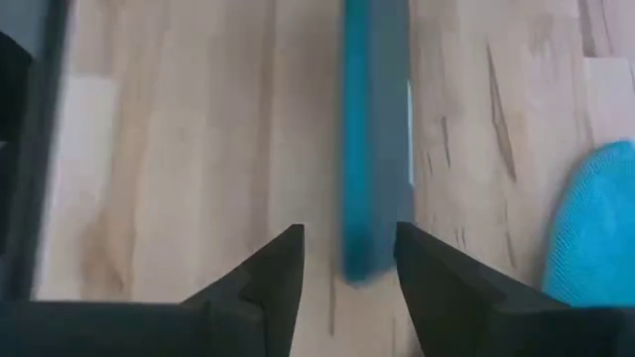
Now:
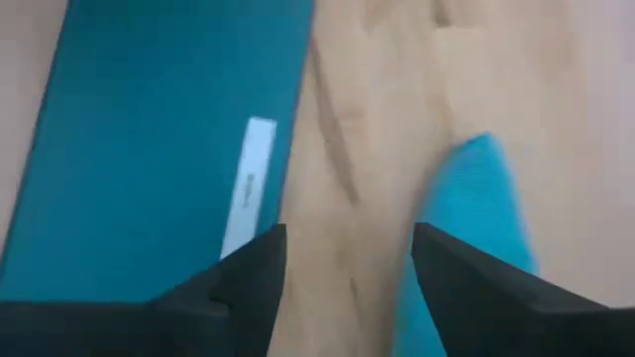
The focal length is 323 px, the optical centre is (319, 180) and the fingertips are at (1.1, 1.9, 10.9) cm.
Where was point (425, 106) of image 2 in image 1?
[573, 117]
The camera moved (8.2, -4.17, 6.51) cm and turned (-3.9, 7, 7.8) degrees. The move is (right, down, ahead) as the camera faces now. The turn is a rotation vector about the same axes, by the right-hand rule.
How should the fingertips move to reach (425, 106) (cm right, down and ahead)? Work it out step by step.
In image 1: (573, 117)
Lens distortion: small
With the camera's turn undone = (573, 117) rotated by (3.9, -7, -7.8) degrees = (507, 71)
Disparity in x = 507 - 425 = 82 px
Pixels from centre = 507 - 319 = 188 px
Depth = (focal length * move right - pixels from centre * move ahead) / disparity = (323 * 8.2 - 188 * 6.51) / 82 = (2648.6 - 1223.88) / 82 = 1424.72 / 82 = 17.4 cm
Right of the camera = (x - centre x) * depth / focal length = (425 - 319) * 17.4 / 323 = 5.7 cm
Down from the camera = (y - centre y) * depth / focal length = (106 - 180) * 17.4 / 323 = -4.0 cm
Offset = (right, down, depth) - fingertips = (5.7, -4.0, 17.4) - (1.1, 1.9, 10.9) = (4.6, -5.9, 6.5) cm
Between the fingers? no
